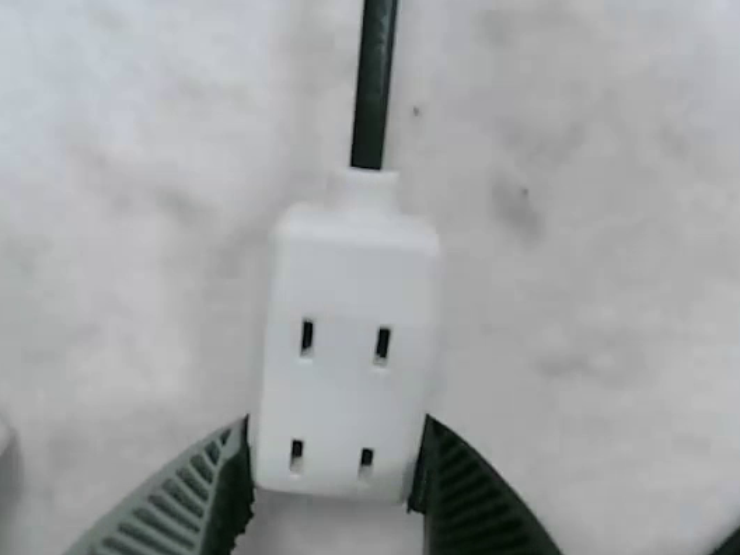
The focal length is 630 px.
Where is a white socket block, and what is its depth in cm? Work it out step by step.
Position in the image: (351, 320)
Edge pixels: (333, 495), (365, 171)
Size in pixels = sqrt((365 - 333)^2 + (495 - 171)^2) = 326 px
True size: about 5.3 cm
Depth = focal length * true size / size in pixels = 630 * 5.3 / 326 = 10.2 cm
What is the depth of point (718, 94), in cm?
11.3
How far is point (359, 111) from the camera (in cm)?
10.0
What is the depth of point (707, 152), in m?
0.116
